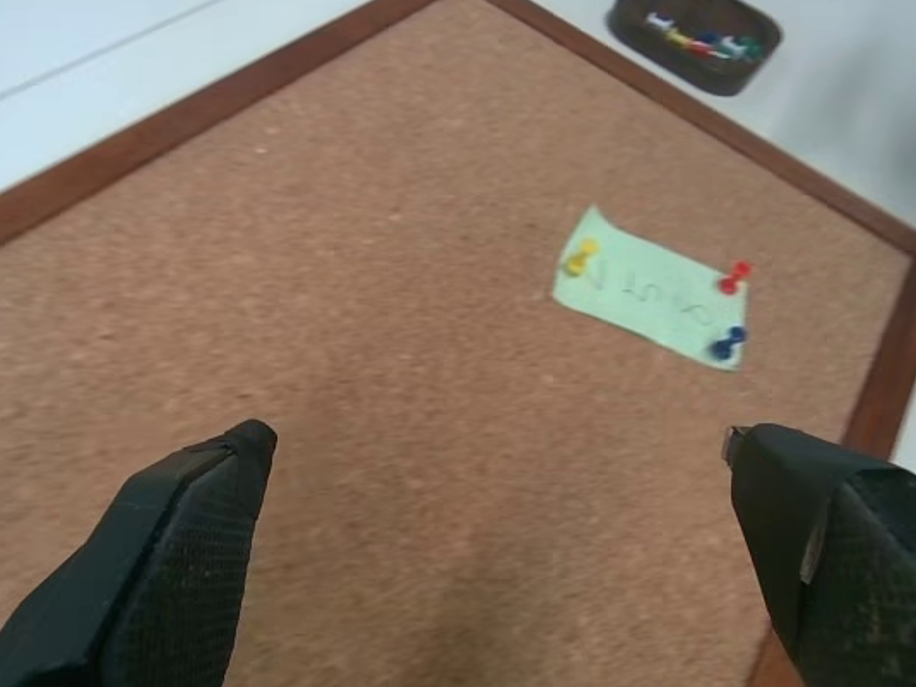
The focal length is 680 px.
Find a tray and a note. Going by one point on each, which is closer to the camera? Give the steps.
Tray: pixel (694, 31), depth ≈ 37.2 cm
Note: pixel (651, 290), depth ≈ 26.1 cm
Comparison: 26.1 < 37.2
Closer: note
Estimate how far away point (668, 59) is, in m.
0.363
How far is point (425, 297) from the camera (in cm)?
23.9
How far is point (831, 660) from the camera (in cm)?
7.6
